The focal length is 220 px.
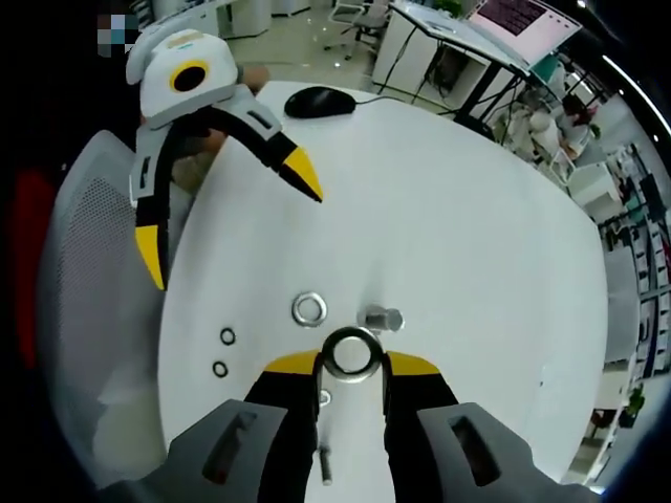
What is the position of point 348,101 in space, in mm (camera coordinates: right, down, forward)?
(9, -241, 286)

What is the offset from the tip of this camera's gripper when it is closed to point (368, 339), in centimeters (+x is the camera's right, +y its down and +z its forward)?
(1.1, -1.2, 0.1)

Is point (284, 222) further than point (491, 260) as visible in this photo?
No

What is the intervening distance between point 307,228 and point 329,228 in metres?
0.024

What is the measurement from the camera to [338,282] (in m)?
0.232

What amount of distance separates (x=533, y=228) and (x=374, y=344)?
1.331 ft

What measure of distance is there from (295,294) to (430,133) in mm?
335

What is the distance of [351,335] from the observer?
0.128 meters

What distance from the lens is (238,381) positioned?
0.188 meters

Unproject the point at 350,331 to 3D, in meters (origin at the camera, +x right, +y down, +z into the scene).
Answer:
(0.005, 0.046, 0.129)

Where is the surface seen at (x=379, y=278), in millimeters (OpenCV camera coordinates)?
(39, 24, 239)

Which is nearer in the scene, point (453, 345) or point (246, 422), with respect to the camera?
point (246, 422)

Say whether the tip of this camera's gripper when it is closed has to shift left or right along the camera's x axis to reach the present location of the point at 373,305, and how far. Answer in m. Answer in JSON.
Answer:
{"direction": "right", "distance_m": 0.028}

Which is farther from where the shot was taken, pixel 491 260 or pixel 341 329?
pixel 491 260

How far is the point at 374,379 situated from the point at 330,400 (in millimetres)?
52

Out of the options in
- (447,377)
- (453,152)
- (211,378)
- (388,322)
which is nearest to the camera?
(388,322)

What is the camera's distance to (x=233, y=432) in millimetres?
43

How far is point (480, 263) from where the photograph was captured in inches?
10.48

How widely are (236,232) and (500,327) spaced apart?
1.205 ft

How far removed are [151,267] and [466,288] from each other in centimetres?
32.5

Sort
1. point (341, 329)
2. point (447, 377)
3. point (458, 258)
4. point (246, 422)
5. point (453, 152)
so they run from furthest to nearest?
point (453, 152) → point (458, 258) → point (447, 377) → point (341, 329) → point (246, 422)

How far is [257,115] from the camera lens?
148mm

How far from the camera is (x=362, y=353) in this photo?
21.5 centimetres

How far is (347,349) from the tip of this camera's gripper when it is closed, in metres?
0.095

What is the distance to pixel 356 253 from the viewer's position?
0.243 m

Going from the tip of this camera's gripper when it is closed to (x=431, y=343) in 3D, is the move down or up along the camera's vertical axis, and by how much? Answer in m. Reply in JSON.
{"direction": "down", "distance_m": 0.038}

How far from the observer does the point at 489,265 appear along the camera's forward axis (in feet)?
0.879
